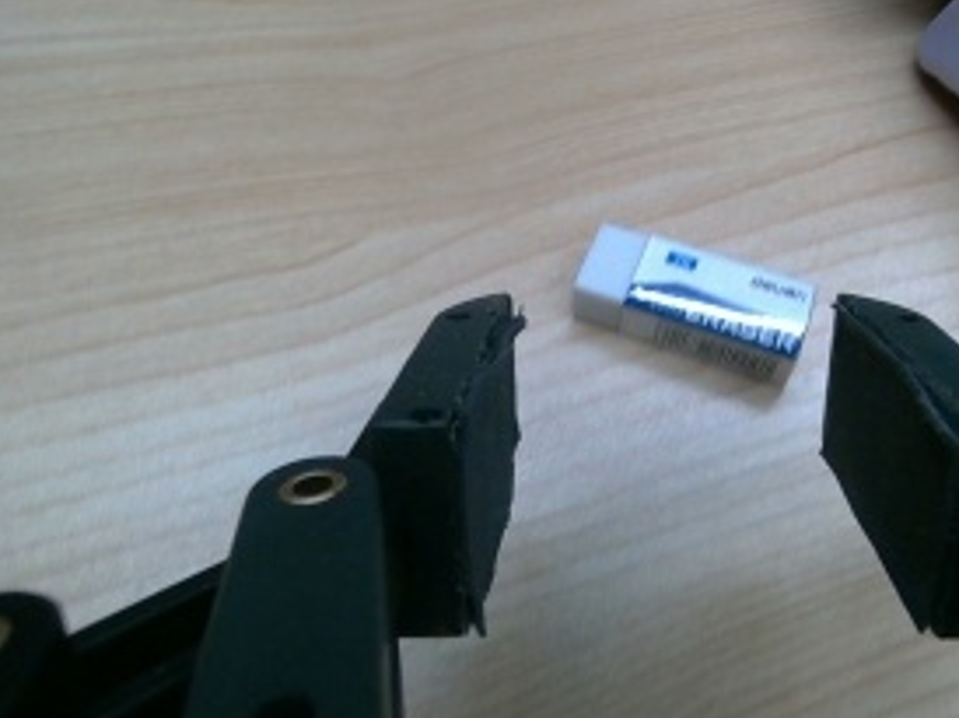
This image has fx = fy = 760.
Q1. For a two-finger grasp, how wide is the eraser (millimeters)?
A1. 19 mm

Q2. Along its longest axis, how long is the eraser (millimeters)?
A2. 42 mm

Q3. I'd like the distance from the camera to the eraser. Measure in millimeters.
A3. 138 mm

